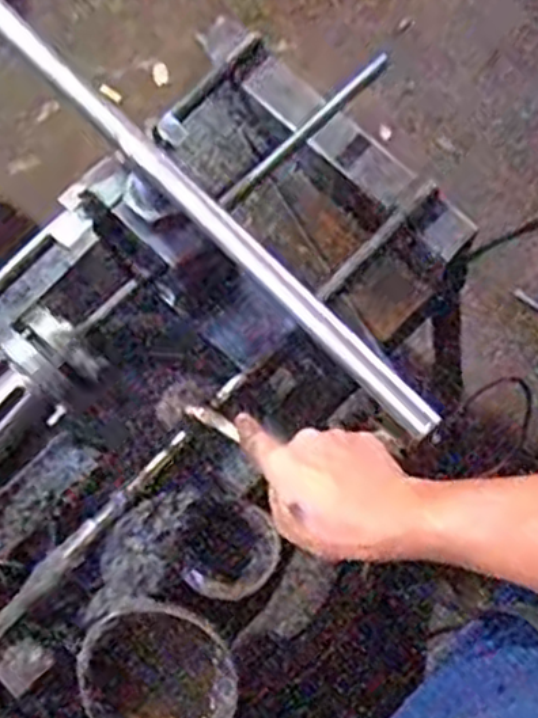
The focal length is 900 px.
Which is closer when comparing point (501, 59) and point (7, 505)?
point (7, 505)

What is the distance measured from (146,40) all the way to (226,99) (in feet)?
3.004

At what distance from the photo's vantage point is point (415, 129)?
5.159ft

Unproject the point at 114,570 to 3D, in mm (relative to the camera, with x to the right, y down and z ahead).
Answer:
(-120, 165, 693)

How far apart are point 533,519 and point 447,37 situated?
1.315 meters

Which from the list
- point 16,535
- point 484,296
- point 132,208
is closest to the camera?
point 132,208

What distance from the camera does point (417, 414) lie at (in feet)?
1.659

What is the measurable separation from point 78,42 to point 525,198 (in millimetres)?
826

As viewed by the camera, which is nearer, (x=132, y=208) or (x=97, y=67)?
(x=132, y=208)

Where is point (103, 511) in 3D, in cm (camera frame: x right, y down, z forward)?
(-12.8, 11.8, 69.1)

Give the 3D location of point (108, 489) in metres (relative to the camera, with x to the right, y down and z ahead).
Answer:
(-0.124, 0.101, 0.690)

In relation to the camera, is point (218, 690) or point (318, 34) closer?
point (218, 690)

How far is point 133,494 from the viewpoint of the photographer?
69.5 centimetres

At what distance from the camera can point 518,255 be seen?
1.563 m

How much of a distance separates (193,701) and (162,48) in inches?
50.89

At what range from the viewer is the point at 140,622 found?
26.91 inches

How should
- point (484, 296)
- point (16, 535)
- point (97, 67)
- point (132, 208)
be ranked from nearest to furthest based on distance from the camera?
point (132, 208) < point (16, 535) < point (484, 296) < point (97, 67)

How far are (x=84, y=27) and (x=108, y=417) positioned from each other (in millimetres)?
1166

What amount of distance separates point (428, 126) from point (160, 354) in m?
1.015

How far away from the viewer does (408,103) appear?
1566mm

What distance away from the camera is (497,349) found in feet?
4.748

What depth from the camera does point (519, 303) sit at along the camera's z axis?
4.683 ft

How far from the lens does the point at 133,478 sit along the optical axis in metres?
0.694
